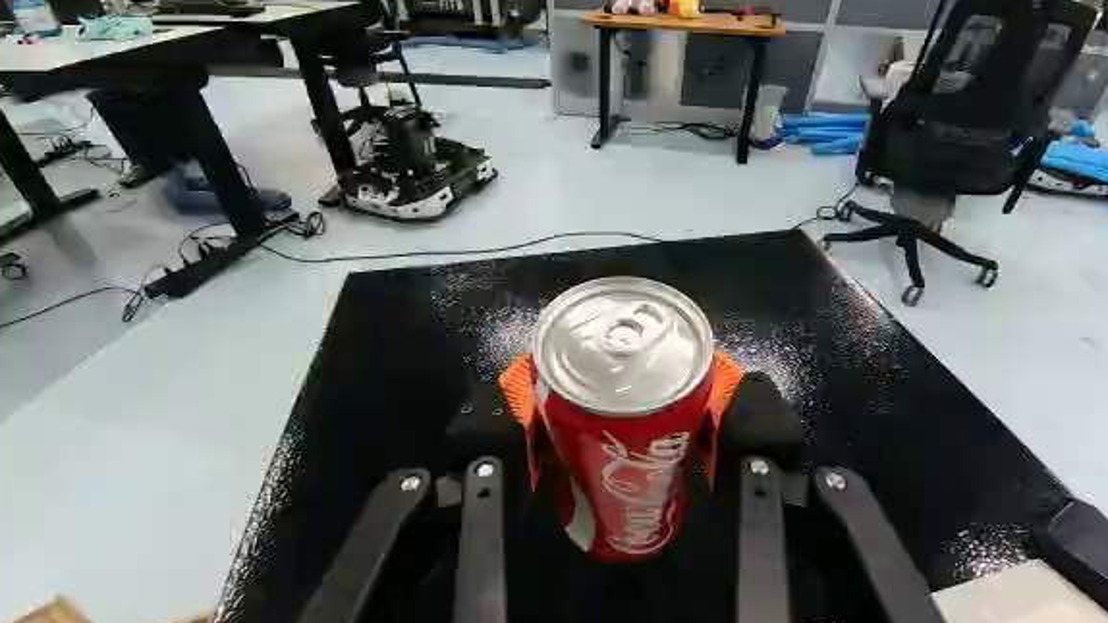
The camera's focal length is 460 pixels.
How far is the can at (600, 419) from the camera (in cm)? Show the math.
Real span ≈ 4.7 cm
Endpoints: (543, 419), (703, 419)
Apparent span = 703 − 543 = 160 px
Depth = focal length × real span / apparent span = 460 × 4.7 / 160 = 13.5 cm
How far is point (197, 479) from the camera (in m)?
1.074
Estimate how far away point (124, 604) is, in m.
0.857
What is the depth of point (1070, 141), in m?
2.724
